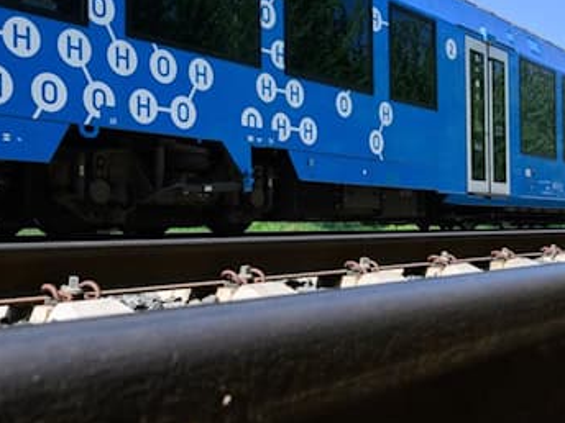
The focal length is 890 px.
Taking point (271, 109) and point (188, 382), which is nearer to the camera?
point (188, 382)

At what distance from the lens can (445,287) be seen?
1.33 meters

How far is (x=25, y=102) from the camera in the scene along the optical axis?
5.52 m

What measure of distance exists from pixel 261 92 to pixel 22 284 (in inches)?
140

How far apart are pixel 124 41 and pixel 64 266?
2232 mm

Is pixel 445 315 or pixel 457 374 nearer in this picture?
pixel 445 315

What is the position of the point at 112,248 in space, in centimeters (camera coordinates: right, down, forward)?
(-82, 17, 458)

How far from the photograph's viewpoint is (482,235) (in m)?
8.36

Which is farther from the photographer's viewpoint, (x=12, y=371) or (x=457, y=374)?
(x=457, y=374)

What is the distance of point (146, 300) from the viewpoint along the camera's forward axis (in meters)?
4.14

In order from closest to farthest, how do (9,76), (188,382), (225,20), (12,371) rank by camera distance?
(12,371) < (188,382) < (9,76) < (225,20)

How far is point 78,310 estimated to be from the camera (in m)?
3.23

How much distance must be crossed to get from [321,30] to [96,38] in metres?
2.73

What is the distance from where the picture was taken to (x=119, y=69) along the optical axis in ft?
20.3

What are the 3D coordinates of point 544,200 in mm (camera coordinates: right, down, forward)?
(3945, -153, 13104)

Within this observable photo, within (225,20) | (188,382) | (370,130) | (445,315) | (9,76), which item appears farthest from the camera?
(370,130)

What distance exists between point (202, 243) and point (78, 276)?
2.80 feet

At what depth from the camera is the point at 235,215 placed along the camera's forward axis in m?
7.84

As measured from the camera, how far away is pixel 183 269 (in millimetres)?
5025

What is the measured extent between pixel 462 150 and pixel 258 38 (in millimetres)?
4229

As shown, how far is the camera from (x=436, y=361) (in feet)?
4.00

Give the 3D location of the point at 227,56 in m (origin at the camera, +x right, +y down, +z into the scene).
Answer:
(-0.42, -1.22, 7.05)

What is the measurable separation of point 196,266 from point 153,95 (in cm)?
178
